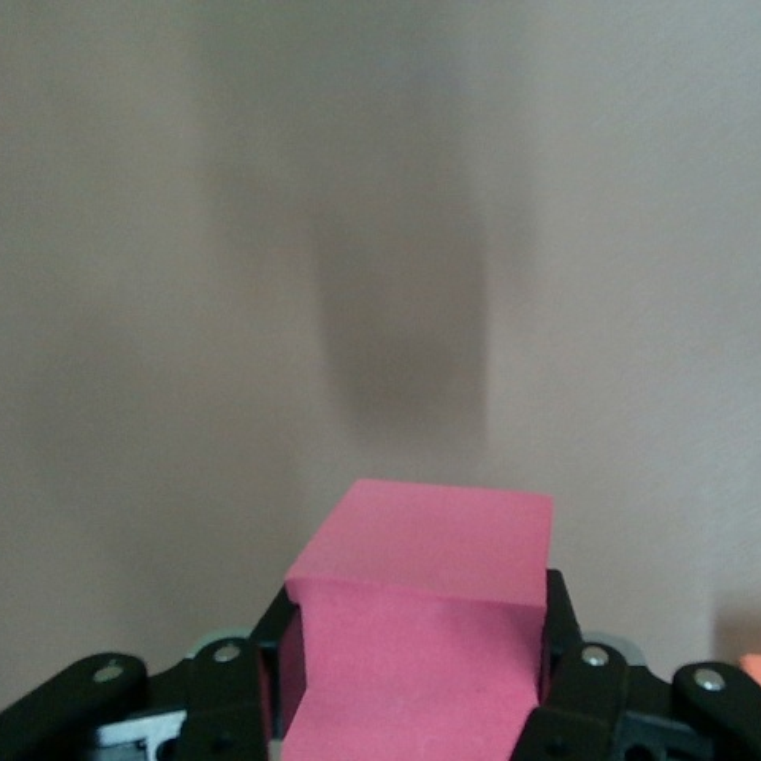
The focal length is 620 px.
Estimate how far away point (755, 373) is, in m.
0.27
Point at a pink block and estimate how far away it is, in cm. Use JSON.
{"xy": [417, 585], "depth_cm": 13.0}
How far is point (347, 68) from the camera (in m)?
0.27
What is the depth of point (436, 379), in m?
0.29
